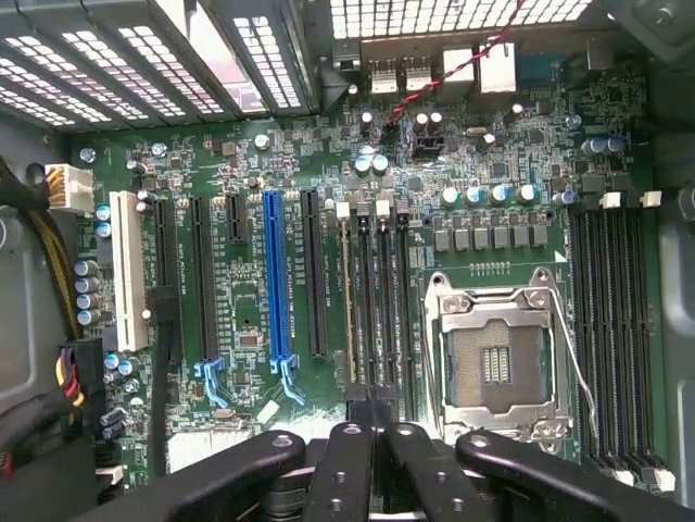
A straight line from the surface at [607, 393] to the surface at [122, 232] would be 28 cm long.
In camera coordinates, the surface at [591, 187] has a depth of 23 cm.
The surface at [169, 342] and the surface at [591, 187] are 24 cm apart.
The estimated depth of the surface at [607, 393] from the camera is 23 cm.
